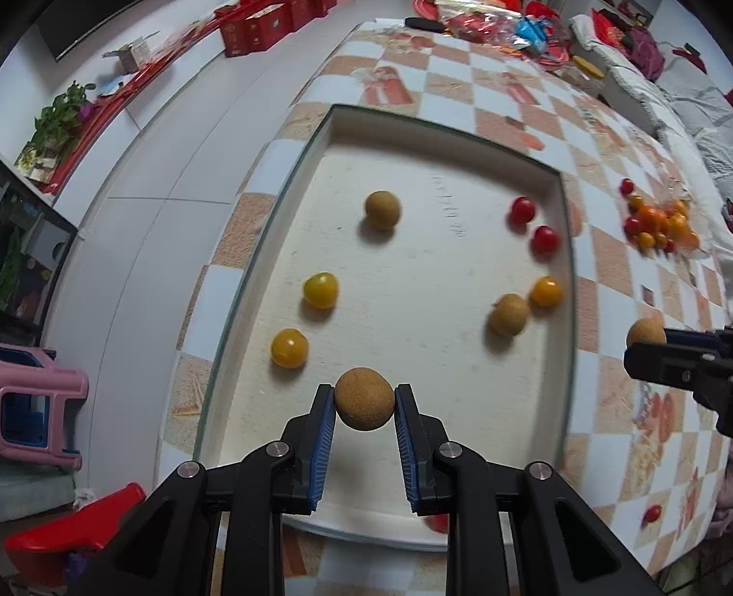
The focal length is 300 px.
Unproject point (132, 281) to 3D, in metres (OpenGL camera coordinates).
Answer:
(-0.811, 0.071, -0.794)

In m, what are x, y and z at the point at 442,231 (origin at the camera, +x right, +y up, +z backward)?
(0.056, 0.049, -0.211)

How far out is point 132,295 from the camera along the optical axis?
0.779 metres

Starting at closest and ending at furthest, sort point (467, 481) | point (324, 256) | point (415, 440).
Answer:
point (467, 481), point (415, 440), point (324, 256)

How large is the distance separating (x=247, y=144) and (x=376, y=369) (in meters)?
1.141

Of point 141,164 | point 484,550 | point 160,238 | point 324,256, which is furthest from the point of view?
point 141,164

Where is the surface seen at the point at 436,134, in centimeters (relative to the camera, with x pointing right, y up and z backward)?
(5.9, 13.9, -22.0)

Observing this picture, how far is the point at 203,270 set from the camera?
198mm

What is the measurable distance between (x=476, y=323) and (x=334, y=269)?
102 mm

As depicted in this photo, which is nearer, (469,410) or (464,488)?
(464,488)

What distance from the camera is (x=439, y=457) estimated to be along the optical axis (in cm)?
7.2

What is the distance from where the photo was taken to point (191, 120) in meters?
1.054

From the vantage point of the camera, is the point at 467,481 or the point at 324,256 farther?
the point at 324,256

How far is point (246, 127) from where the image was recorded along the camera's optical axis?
102.6cm

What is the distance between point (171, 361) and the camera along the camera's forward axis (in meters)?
0.723

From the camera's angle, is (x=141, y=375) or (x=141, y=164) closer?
(x=141, y=375)

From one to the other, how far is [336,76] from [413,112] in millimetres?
109

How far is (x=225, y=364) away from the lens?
0.496ft

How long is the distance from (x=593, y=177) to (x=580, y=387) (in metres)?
0.254

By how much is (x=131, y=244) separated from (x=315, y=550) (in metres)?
1.156

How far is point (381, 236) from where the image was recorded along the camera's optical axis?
0.678ft

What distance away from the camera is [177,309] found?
0.774 metres

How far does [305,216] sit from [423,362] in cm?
13.2
